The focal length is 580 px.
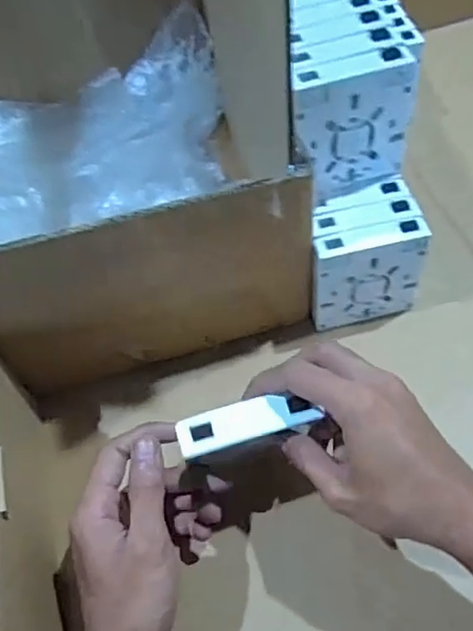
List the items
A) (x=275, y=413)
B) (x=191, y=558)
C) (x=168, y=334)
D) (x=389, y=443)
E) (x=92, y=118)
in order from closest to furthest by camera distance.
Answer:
(x=389, y=443) < (x=275, y=413) < (x=191, y=558) < (x=168, y=334) < (x=92, y=118)

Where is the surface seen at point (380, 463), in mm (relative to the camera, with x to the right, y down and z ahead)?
(75, 77, 287)

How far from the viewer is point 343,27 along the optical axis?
0.42m

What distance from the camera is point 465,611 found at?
330 millimetres

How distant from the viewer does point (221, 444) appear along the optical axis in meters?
0.33

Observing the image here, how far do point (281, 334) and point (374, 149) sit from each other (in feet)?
0.52

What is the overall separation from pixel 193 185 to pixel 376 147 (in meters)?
0.16

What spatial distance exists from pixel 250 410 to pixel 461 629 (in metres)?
0.19

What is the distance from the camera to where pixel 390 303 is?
18.69 inches

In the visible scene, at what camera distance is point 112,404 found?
18.20 inches

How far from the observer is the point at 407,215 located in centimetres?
43.2

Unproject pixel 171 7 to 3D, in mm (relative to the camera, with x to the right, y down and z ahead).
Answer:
(-54, -272, 579)

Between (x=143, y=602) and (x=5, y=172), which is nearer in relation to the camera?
(x=143, y=602)

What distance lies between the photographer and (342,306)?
1.527 feet

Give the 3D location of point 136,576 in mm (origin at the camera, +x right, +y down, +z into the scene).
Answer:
(-52, 138, 297)

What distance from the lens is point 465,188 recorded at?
0.56 metres

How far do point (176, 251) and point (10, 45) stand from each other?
314mm

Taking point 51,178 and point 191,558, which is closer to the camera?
point 191,558

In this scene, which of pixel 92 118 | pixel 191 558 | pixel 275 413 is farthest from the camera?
pixel 92 118

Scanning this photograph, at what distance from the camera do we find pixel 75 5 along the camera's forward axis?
1.901 feet

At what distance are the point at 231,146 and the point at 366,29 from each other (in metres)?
0.23

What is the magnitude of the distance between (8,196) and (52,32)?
185 millimetres

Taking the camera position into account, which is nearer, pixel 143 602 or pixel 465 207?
pixel 143 602
